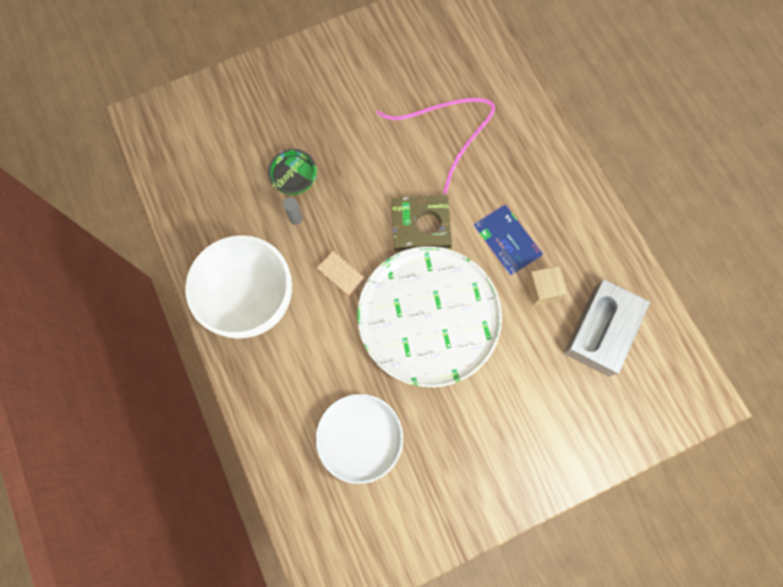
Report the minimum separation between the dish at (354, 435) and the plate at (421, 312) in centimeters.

3.3 cm

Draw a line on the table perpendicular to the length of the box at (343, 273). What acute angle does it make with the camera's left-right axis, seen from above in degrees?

48 degrees

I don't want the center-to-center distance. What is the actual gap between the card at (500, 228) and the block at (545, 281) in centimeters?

1.4 cm

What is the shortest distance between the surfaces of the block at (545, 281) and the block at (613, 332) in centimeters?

3.1 cm

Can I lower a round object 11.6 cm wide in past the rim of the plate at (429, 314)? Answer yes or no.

yes

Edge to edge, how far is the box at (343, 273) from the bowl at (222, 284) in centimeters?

4.1 cm

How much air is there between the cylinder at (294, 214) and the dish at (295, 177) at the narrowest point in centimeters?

2.2 cm

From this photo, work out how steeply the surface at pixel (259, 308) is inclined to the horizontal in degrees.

0 degrees

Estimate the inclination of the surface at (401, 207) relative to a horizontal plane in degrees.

0 degrees

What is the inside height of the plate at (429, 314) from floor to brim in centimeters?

1.2 cm

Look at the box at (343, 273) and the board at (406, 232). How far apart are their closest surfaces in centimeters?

5.5 cm

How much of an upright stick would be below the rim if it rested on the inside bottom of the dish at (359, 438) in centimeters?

1.9 cm

